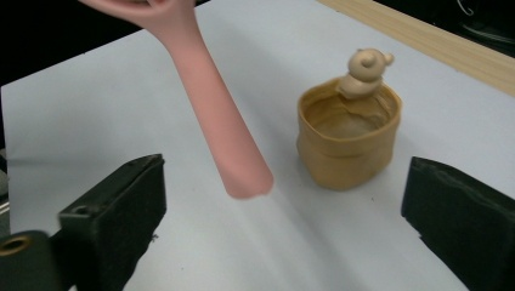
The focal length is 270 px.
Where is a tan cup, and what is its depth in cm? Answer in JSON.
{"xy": [344, 142], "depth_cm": 18.3}
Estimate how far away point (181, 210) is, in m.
0.253
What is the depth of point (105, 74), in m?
0.402
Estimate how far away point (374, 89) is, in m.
0.208
